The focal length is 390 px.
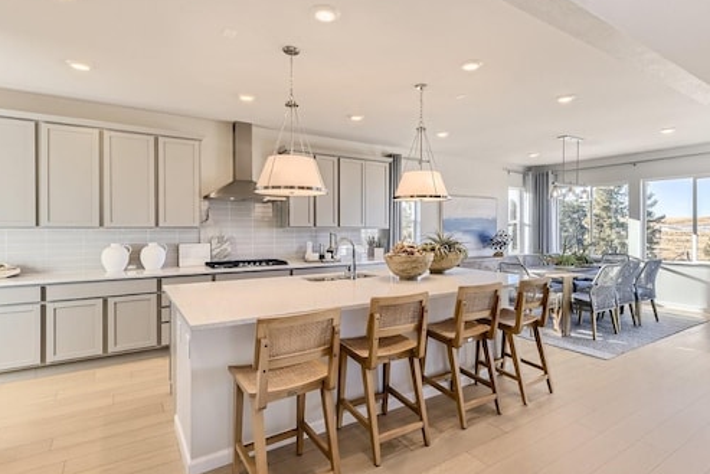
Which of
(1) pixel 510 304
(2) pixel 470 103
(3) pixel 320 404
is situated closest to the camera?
(3) pixel 320 404

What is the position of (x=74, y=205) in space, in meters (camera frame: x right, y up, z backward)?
(-2.78, 0.31, -4.04)

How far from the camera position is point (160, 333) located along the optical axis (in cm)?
417

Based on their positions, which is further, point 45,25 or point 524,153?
point 524,153

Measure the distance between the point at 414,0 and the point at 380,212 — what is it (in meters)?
3.88

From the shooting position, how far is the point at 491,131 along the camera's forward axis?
212 inches

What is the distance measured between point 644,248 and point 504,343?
510 cm

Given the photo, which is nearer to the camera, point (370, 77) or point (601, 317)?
point (370, 77)

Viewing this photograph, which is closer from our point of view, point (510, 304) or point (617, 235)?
point (510, 304)

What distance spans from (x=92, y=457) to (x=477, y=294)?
2.61m

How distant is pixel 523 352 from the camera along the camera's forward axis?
4158 mm

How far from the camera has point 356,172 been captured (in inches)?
228

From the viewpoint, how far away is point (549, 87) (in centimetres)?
363

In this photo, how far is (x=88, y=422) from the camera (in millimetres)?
2855

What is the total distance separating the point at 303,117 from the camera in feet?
15.6

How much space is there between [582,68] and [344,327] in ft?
9.53

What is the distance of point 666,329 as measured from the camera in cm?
504

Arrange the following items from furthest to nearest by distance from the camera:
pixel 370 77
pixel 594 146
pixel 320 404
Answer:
pixel 594 146 → pixel 370 77 → pixel 320 404

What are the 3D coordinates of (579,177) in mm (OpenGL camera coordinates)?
(4633, 1212, -7748)

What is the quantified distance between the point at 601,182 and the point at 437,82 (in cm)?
564

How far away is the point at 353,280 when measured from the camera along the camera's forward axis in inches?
131

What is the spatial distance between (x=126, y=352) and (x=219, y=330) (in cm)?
244

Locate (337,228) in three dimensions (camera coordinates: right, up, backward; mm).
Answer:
(-245, 130, -5954)
